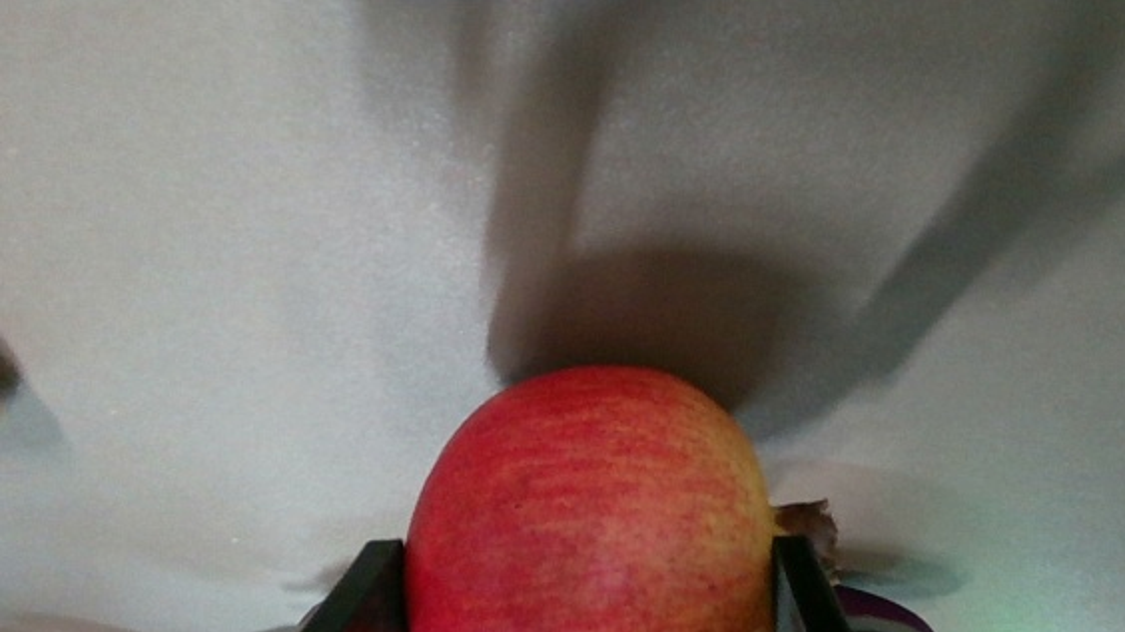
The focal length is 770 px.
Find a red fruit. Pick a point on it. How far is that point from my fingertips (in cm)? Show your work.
Where the fingertips would meet: pixel (592, 569), depth ≈ 16.4 cm
Red fruit: pixel (591, 529), depth ≈ 13.0 cm
Ahead = object depth − fingertip depth = 13.0 − 16.4 = -3.4 cm
Right of the fingertips ≈ 0.2 cm
Down from the fingertips ≈ -1.9 cm
Straight-line distance = √(ahead² + right² + down²) = √((-3.4)² + 0.2² + (-1.9)²) = 3.9 cm
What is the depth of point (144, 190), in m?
0.147
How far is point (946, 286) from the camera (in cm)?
14.3
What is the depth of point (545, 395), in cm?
14.7
